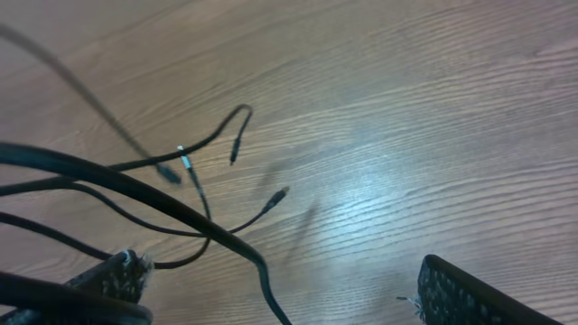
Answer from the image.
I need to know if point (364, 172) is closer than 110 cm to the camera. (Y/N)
Y

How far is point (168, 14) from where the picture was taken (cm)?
70.0 cm

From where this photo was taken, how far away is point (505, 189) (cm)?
38.8 cm

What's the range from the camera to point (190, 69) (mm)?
627 mm

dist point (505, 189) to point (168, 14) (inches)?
30.0 in

